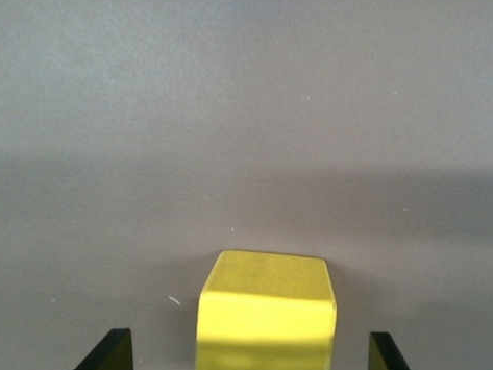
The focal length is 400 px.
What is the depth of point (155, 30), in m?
0.173
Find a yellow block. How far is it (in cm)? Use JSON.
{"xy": [268, 305], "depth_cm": 14.3}
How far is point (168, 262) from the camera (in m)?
0.192
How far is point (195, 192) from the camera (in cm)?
18.5
